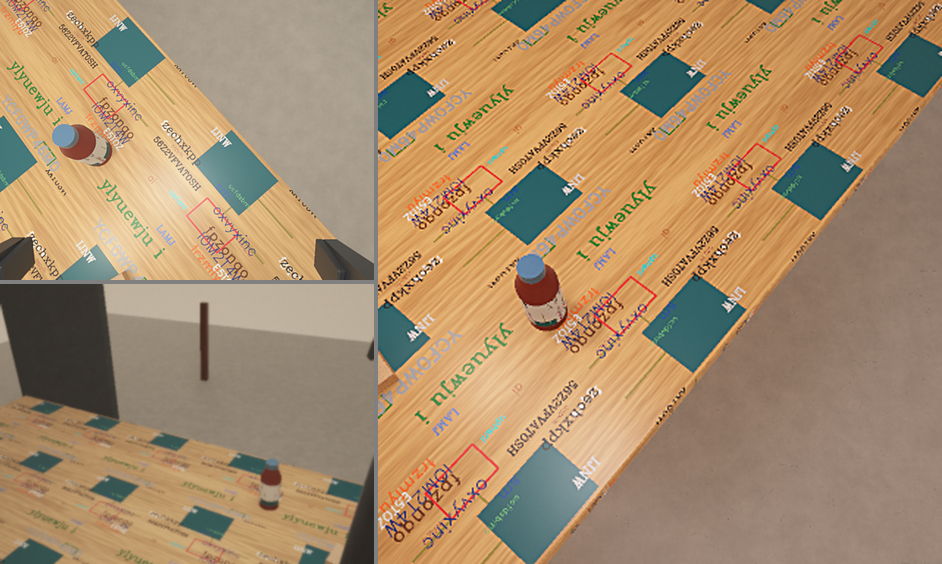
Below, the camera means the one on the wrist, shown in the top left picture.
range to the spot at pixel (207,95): 1.38 metres
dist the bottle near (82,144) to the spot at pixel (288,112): 1.06 metres
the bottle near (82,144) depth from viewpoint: 0.44 metres
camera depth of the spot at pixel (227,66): 1.39 metres
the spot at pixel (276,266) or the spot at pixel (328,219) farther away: the spot at pixel (328,219)
